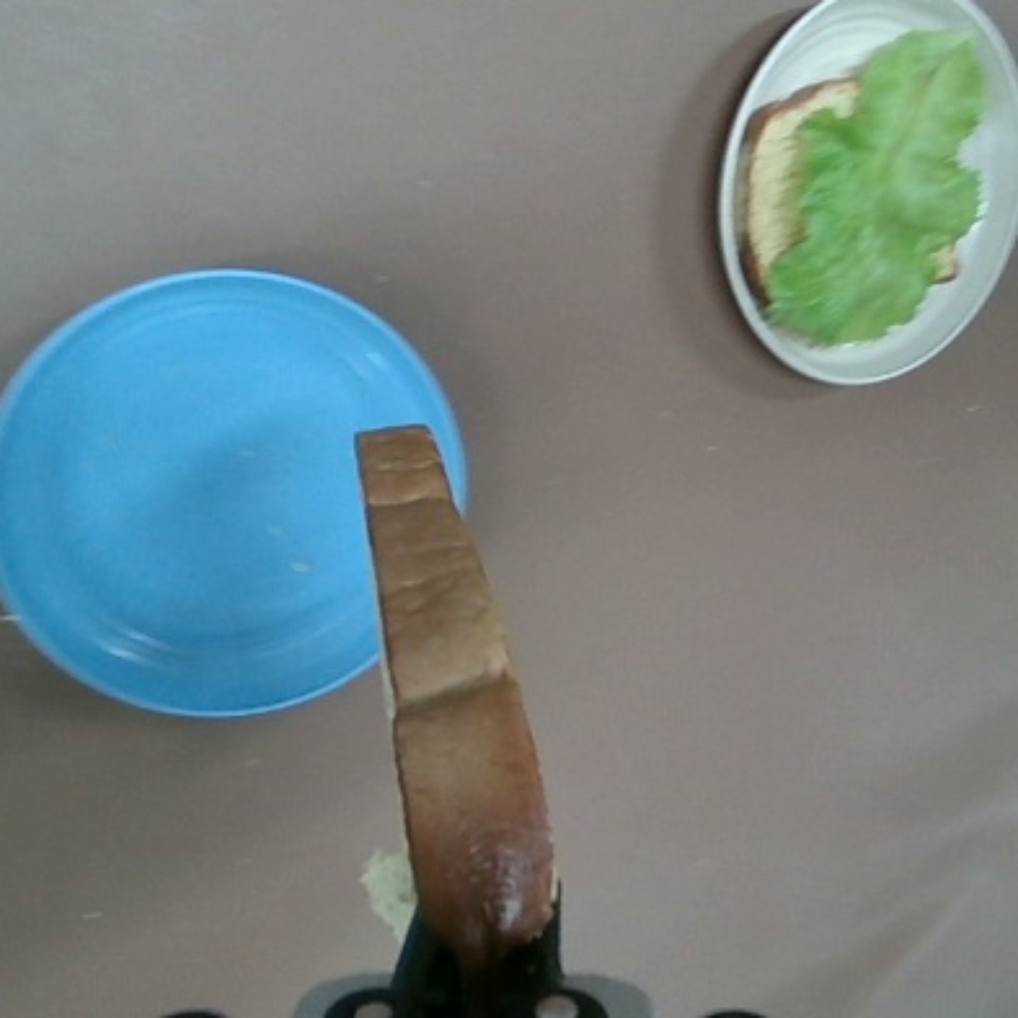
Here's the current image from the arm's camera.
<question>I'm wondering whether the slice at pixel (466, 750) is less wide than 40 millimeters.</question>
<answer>yes</answer>
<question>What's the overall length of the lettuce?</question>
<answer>roughly 152 millimeters</answer>
